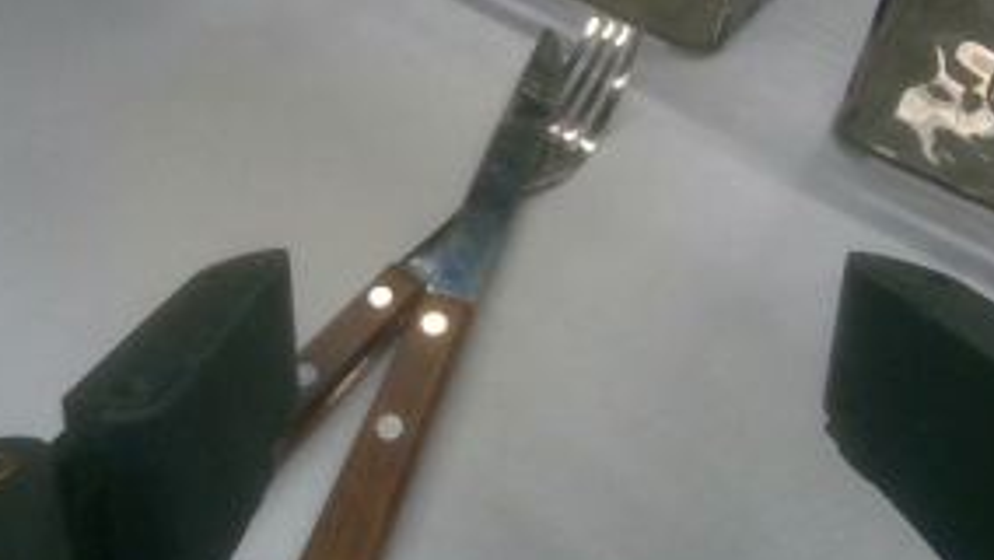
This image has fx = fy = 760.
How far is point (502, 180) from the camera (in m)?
0.213
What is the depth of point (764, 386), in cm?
18.1
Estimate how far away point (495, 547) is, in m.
0.161
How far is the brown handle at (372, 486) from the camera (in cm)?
15.9
